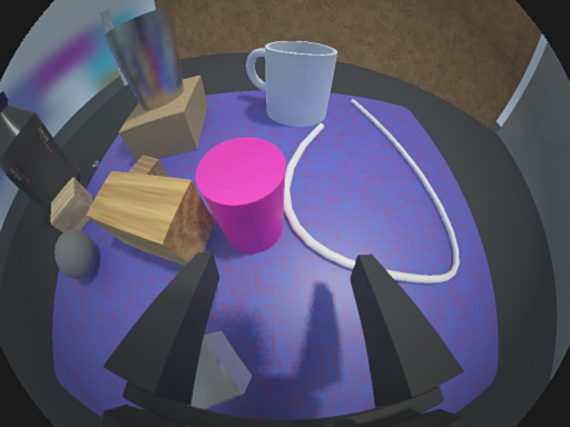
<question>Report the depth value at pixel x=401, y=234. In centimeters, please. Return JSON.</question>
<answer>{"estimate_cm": 12.8}</answer>
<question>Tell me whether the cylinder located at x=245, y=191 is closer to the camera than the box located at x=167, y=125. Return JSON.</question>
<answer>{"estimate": true}</answer>
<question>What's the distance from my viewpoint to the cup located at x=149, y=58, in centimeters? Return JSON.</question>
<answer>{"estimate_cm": 8.9}</answer>
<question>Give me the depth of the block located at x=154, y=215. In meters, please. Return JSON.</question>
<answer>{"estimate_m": 0.079}</answer>
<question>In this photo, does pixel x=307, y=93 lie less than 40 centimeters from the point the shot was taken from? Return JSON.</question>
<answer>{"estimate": true}</answer>
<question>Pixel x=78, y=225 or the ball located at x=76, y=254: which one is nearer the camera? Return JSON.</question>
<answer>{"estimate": "ball located at x=76, y=254"}</answer>
